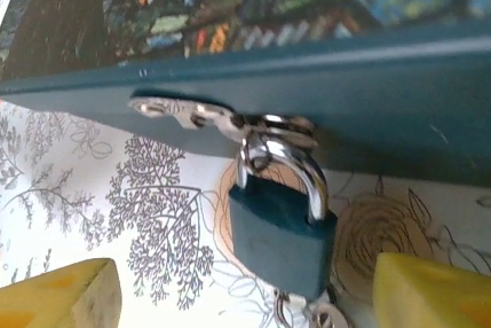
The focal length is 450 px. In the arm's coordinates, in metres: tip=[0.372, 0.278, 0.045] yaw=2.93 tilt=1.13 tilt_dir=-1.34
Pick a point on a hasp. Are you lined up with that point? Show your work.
Hasp: at (183, 112)
Where the gripper would land, going straight down: (287, 283)
Gap right in the image: about 0.016 m, after correcting for the viewing angle (in raw pixels, the point is left of the landing spot)
Gap up in the image: about 0.020 m
Image right, in the arm's axes = (cos(yaw), sin(yaw)) = (cos(2.93), sin(2.93)) = (-0.978, 0.210)
Image up, in the arm's axes = (-sin(yaw), cos(yaw)) = (-0.210, -0.978)
Move = gap right * image right + gap up * image up = 0.016 * (-0.978, 0.210) + 0.020 * (-0.210, -0.978) = (-0.020, -0.016) m
New position = tip + move = (0.372, 0.278) + (-0.020, -0.016) = (0.352, 0.262) m
Length of the move = sqrt((-0.020)^2 + (-0.016)^2) = 0.026 m
Lined up (within 0.02 m)? 0.026 >= 0.02, so no
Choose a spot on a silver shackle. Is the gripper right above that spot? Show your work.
Silver shackle: at (302, 164)
Where the gripper would land, going straight down: (287, 283)
Gap right in the image: about 0.021 m
Gap up in the image: about 0.017 m
Image right, in the arm's axes = (cos(yaw), sin(yaw)) = (cos(2.93), sin(2.93)) = (-0.978, 0.210)
Image up, in the arm's axes = (-sin(yaw), cos(yaw)) = (-0.210, -0.978)
Move = gap right * image right + gap up * image up = 0.021 * (-0.978, 0.210) + 0.017 * (-0.210, -0.978) = (-0.024, -0.012) m
New position = tip + move = (0.372, 0.278) + (-0.024, -0.012) = (0.348, 0.266) m
Length of the move = sqrt((-0.024)^2 + (-0.012)^2) = 0.027 m
Lined up (within 0.02 m)? 0.027 >= 0.02, so no
